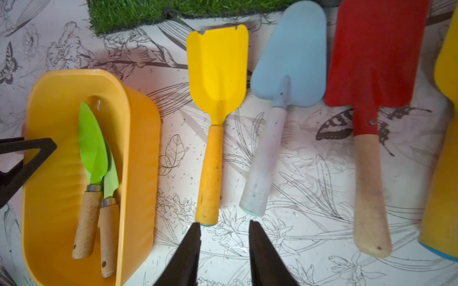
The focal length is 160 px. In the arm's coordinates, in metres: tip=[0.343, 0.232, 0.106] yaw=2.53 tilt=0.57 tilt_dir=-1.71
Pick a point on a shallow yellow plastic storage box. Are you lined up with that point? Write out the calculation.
Shallow yellow plastic storage box: pixel (126, 112)
Going straight down, the gripper lands at: (243, 200)
Gap right in the picture ≈ -0.108 m
Gap up in the picture ≈ 0.078 m
Picture right, in the arm's axes = (cos(yaw), sin(yaw)) = (cos(2.53), sin(2.53)) = (-0.819, 0.574)
Picture up, in the arm's axes = (-sin(yaw), cos(yaw)) = (-0.574, -0.819)
Move = gap right * picture right + gap up * picture up = -0.108 * (-0.819, 0.574) + 0.078 * (-0.574, -0.819) = (0.044, -0.126) m
Target = tip + move = (0.343, 0.232) + (0.044, -0.126) = (0.387, 0.106) m
Distance to move = sqrt(0.044^2 + (-0.126)^2) = 0.133 m
Lined up (within 0.02 m)? 0.133 >= 0.02, so no
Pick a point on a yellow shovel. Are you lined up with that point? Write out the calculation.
Yellow shovel: pixel (218, 49)
Going straight down, the gripper lands at: (243, 200)
Gap right in the picture ≈ -0.031 m
Gap up in the picture ≈ 0.149 m
Picture right, in the arm's axes = (cos(yaw), sin(yaw)) = (cos(2.53), sin(2.53)) = (-0.819, 0.574)
Picture up, in the arm's axes = (-sin(yaw), cos(yaw)) = (-0.574, -0.819)
Move = gap right * picture right + gap up * picture up = -0.031 * (-0.819, 0.574) + 0.149 * (-0.574, -0.819) = (-0.060, -0.140) m
Target = tip + move = (0.343, 0.232) + (-0.060, -0.140) = (0.283, 0.092) m
Distance to move = sqrt((-0.060)^2 + (-0.140)^2) = 0.152 m
Lined up (within 0.02 m)? 0.152 >= 0.02, so no
